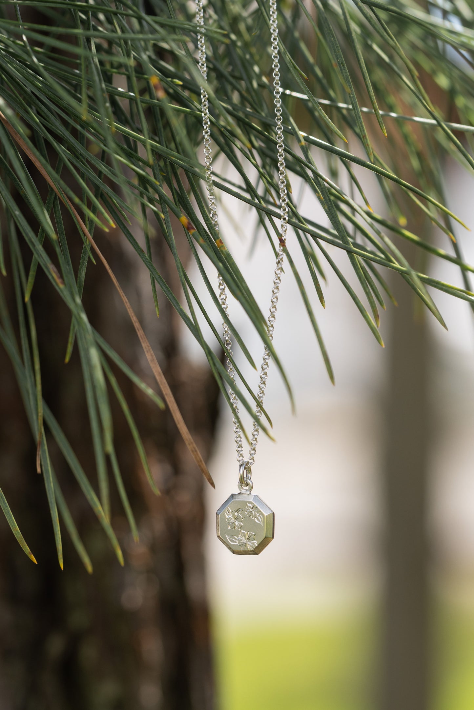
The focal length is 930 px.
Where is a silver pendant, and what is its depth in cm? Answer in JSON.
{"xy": [245, 520], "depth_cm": 18.5}
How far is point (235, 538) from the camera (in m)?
0.185
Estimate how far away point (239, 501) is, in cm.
18.6
